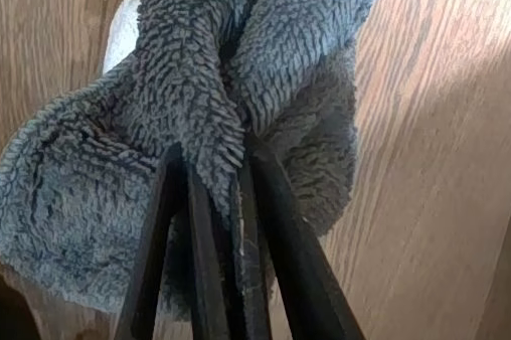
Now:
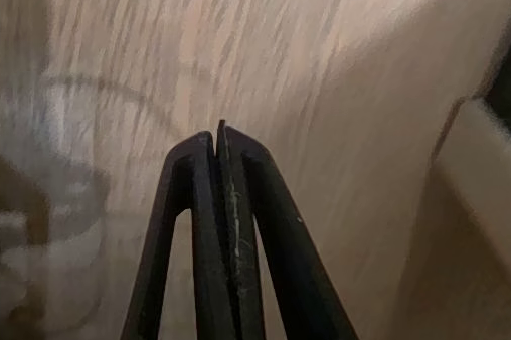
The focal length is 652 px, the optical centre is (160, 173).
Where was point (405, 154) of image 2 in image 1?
[487, 199]
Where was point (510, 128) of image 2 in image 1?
out of view
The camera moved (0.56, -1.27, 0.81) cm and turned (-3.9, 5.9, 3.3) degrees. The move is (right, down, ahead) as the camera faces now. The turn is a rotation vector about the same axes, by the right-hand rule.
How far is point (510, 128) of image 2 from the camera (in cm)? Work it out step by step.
Match in image 1: out of view, so can't triangulate
Depth by eye ~ 46.2 cm
